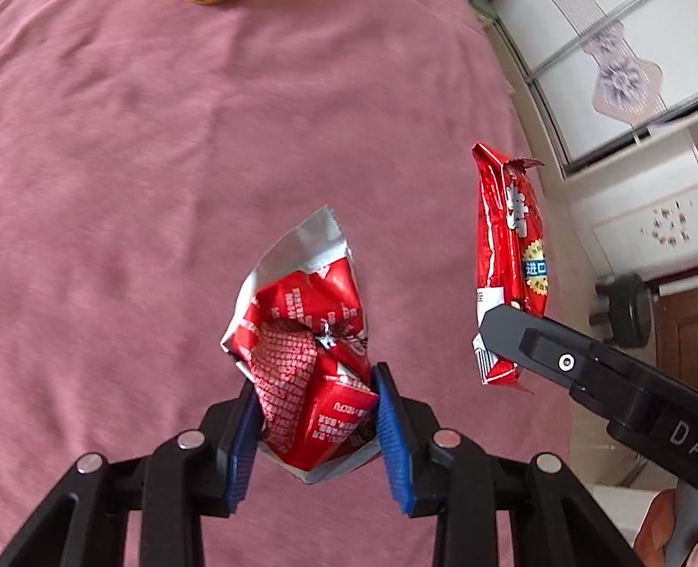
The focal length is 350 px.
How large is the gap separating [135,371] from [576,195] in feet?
5.441

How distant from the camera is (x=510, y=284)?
4.98 inches

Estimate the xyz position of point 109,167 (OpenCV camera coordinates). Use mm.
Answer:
(-149, -74, 172)

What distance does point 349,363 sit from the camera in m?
0.108

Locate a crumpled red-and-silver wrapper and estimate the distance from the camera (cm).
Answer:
[306,350], 10.0 cm

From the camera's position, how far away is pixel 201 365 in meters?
0.174

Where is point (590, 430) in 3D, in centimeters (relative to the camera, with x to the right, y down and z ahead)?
(114.0, 66.5, 122.7)

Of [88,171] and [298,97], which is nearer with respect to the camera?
[88,171]

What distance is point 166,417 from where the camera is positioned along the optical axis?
15.9 cm

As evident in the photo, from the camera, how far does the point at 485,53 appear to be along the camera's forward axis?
1.274 feet

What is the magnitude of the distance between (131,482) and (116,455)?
0.119 m

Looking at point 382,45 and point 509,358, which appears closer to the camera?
point 509,358

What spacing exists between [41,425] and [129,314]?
9.0 centimetres

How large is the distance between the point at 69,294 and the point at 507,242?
0.221 meters

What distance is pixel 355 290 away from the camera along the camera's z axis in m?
0.116

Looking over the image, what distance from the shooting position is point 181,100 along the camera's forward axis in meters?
0.200

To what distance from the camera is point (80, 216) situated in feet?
0.525

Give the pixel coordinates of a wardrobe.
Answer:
(619, 77)

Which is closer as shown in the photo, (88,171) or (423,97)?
(88,171)
